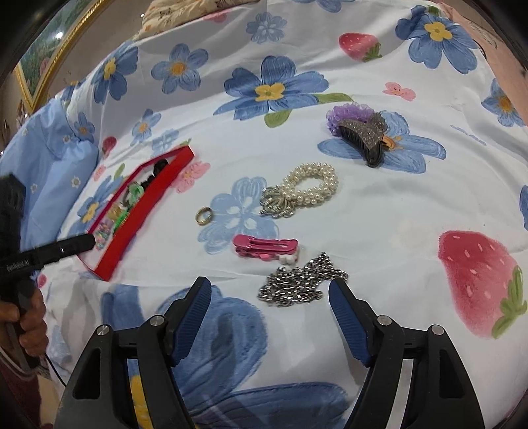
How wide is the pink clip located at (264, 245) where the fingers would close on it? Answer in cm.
Roughly 1.9 cm.
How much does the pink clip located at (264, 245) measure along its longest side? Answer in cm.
Approximately 5.7 cm.
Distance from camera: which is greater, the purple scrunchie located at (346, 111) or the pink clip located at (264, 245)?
The more distant is the purple scrunchie.
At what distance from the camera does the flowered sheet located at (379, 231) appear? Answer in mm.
About 154 mm.
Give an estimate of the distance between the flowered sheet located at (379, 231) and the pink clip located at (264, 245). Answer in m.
Somewhere around 0.101 m.
